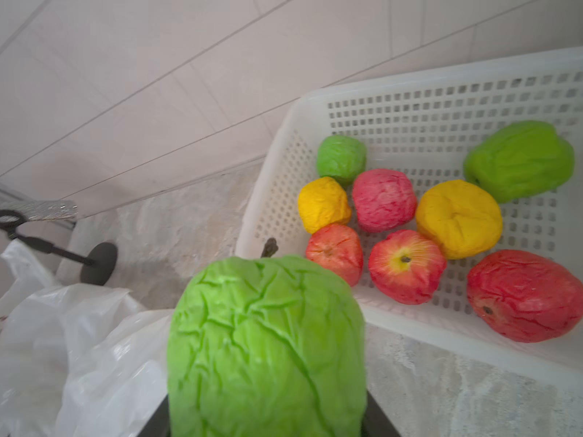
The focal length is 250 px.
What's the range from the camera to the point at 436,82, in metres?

0.299 m

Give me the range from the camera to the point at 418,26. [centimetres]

34.5 cm

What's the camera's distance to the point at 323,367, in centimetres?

5.7 cm

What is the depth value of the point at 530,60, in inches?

10.4 in

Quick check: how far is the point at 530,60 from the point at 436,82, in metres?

0.075 m

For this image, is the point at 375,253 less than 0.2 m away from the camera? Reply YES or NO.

NO

